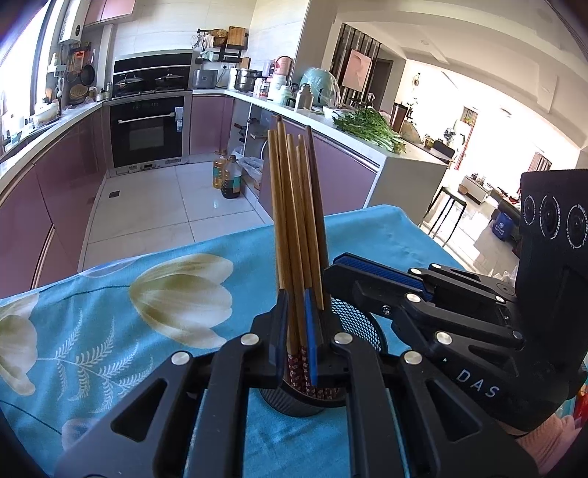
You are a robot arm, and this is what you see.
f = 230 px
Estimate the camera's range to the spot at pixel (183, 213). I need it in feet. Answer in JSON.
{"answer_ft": 4.9}
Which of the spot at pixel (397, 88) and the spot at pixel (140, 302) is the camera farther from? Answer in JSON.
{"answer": "spot at pixel (397, 88)"}
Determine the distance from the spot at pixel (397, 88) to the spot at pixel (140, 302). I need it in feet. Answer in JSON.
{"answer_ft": 16.5}
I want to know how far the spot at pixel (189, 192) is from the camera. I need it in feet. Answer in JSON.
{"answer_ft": 5.6}
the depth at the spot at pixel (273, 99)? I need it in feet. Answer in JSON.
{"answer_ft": 4.3}
